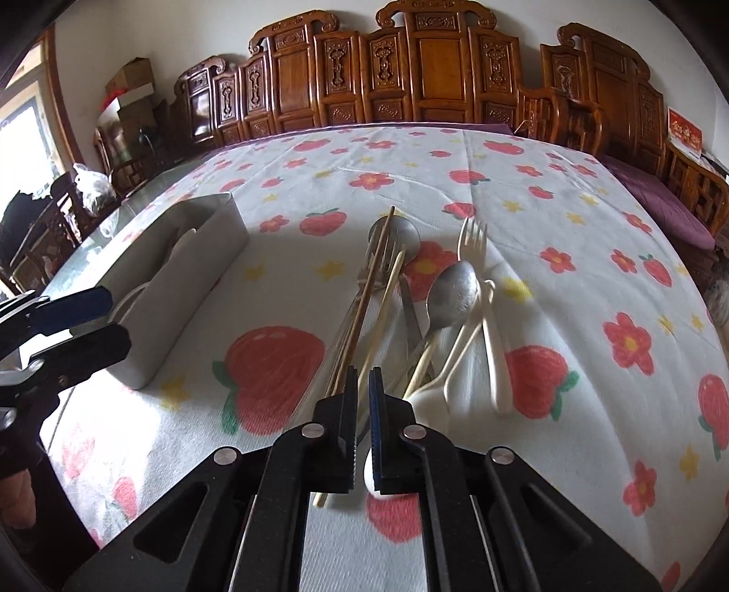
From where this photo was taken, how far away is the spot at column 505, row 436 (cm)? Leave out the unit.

12.2

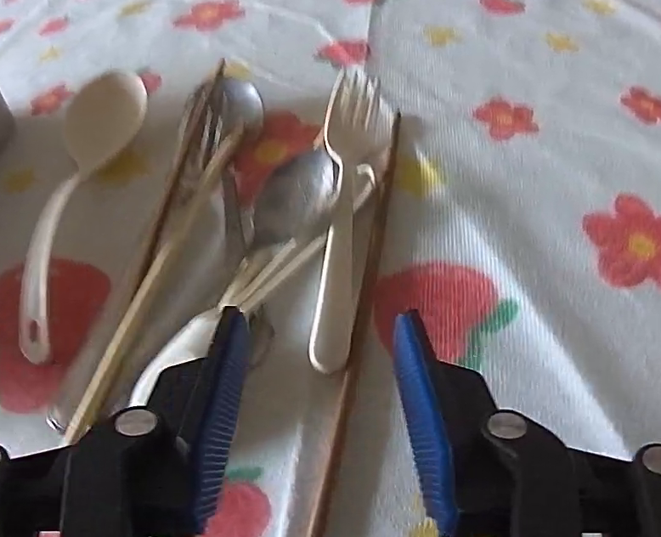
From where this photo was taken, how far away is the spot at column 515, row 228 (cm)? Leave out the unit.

21.0

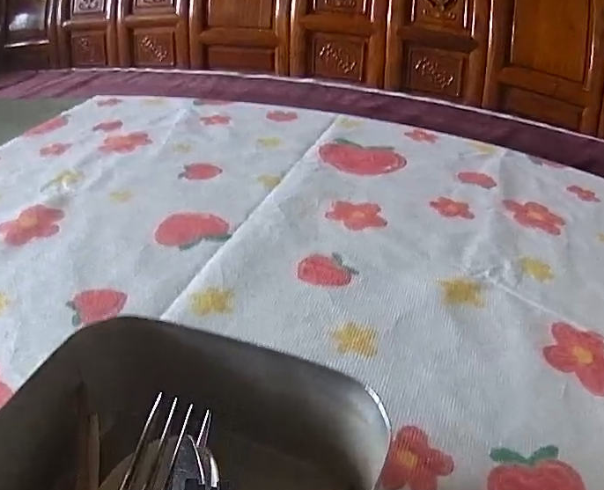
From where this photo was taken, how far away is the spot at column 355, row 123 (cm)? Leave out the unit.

57.5

